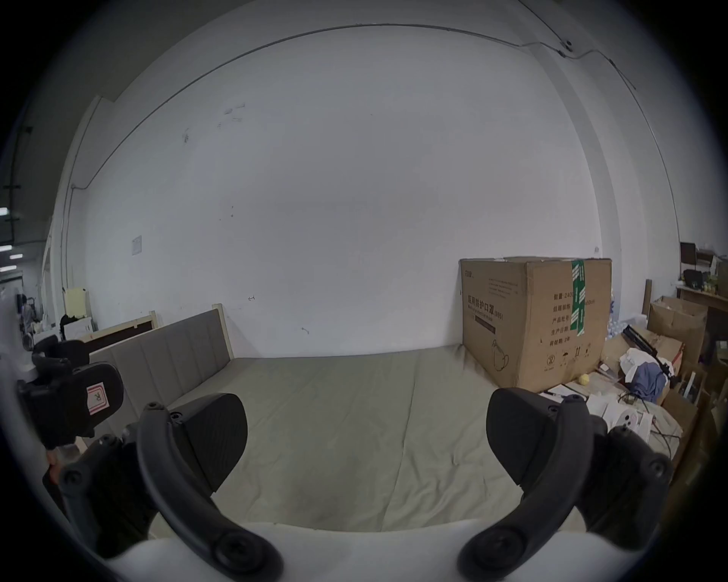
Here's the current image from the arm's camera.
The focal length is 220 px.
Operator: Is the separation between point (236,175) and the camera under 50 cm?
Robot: no
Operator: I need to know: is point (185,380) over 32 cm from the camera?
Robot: yes
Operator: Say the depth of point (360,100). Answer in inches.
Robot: I'd estimate 39.8 in.
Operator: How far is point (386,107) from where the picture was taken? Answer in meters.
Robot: The camera is 1.009 m from point (386,107).
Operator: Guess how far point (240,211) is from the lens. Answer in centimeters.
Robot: Point (240,211) sits about 116.8 cm away.
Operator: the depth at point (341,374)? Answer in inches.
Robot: 39.4 in from the camera.
